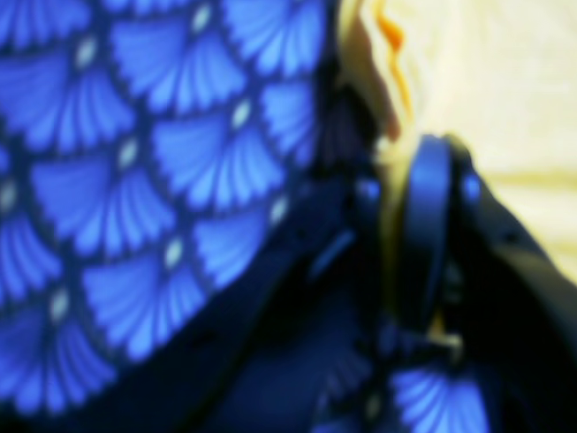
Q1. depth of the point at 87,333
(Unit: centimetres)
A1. Seen from the camera, the point at 87,333 lies at a depth of 13.1 cm.

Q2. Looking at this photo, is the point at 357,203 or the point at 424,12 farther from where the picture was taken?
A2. Seen from the camera, of the point at 357,203 and the point at 424,12 the further one is the point at 424,12.

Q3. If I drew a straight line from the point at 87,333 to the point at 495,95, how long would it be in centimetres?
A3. The 3D distance between the point at 87,333 and the point at 495,95 comes to 11.9 cm.

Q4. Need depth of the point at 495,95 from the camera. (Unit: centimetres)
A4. The estimated depth of the point at 495,95 from the camera is 12.0 cm.

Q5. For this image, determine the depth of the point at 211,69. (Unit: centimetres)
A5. The picture puts the point at 211,69 at a depth of 13.1 cm.

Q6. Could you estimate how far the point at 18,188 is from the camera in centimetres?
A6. Looking through the camera, the point at 18,188 is about 13.3 cm away.

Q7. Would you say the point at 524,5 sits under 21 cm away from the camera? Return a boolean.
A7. True

